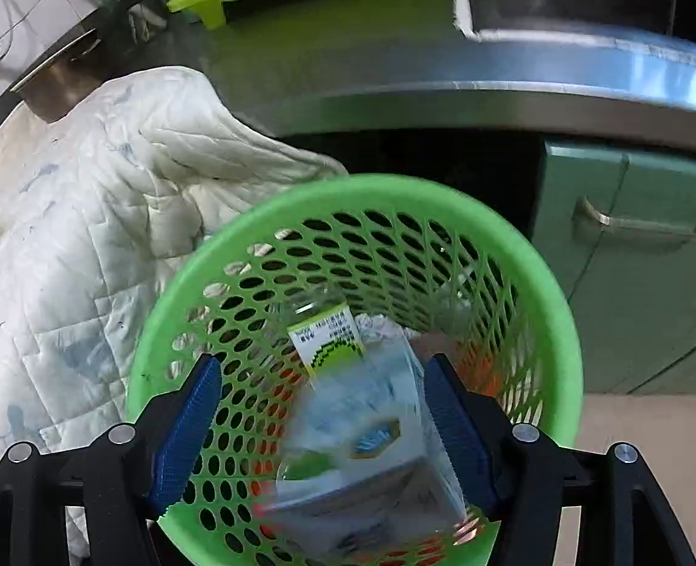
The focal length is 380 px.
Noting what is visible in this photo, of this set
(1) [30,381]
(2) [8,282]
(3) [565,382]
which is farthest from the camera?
(2) [8,282]

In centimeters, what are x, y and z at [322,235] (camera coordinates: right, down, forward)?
(-1.9, -3.6, 28.2)

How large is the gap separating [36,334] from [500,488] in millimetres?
290

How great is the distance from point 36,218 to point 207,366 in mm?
296

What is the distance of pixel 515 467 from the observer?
68mm

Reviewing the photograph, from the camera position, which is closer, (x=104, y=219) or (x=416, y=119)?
(x=416, y=119)

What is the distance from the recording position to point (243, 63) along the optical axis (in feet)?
0.923

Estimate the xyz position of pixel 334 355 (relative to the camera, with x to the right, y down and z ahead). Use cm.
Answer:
(-1.0, 5.8, 29.5)

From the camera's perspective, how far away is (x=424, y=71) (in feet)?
0.663

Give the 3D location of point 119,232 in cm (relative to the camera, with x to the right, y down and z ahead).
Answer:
(-18.6, -3.9, 26.5)

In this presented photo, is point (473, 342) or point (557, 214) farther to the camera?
point (473, 342)

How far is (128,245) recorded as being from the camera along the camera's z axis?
278 millimetres

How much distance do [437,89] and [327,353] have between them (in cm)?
20.7

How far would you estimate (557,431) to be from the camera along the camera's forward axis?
0.142 metres

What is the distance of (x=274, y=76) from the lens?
0.250 m

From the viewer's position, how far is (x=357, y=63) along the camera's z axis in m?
0.227

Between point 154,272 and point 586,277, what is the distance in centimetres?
41.3

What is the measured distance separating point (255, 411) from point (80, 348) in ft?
0.543

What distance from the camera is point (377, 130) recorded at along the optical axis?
9.11 inches

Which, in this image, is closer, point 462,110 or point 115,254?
point 462,110

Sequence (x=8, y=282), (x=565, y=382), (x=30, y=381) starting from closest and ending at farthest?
(x=565, y=382) < (x=30, y=381) < (x=8, y=282)

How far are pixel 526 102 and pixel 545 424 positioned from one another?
17.2 cm

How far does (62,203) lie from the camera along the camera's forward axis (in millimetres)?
242
